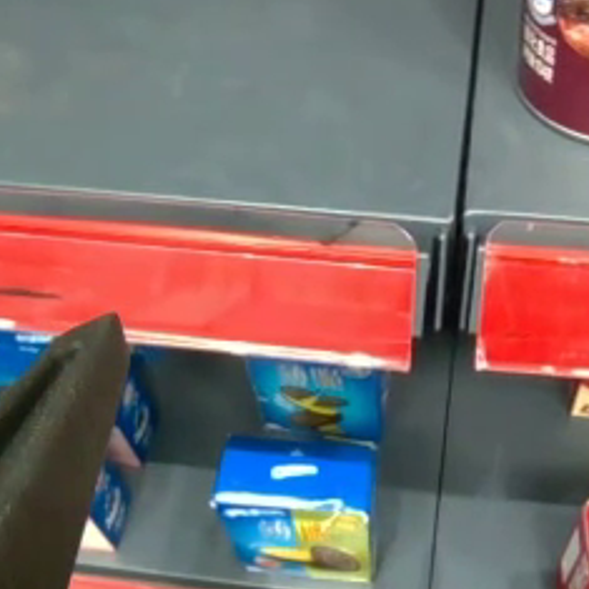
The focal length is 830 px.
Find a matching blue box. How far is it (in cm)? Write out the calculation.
Location: (294, 487)
Edges: (213, 503), (368, 512)
Apparent size = √((368 − 213)² + (512 − 503)²) = 155 px
True size ≈ 9.8 cm
Depth = focal length × true size / apparent size = 830 × 9.8 / 155 = 52.5 cm
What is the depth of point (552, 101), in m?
0.27
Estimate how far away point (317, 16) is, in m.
0.31
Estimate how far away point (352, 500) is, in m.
0.51
